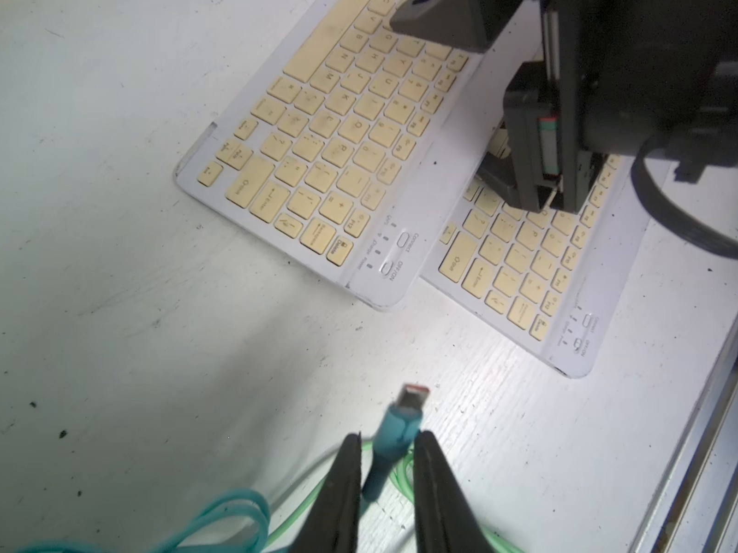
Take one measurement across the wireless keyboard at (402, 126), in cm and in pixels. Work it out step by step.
Actual span ≈ 14.6 cm
Edges: (275, 50), (475, 169)
Apparent span = √((475 - 275)² + (169 - 50)²) = 233 px
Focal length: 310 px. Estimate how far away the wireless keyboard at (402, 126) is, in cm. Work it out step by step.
Distance = focal length × actual span / apparent span = 310 × 14.6 / 233 = 19.4 cm
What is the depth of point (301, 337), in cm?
17.4
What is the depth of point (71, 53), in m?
0.183
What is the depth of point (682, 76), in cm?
9.5
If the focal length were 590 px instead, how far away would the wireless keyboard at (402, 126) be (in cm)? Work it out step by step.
Distance = focal length × actual span / apparent span = 590 × 14.6 / 233 = 37.0 cm
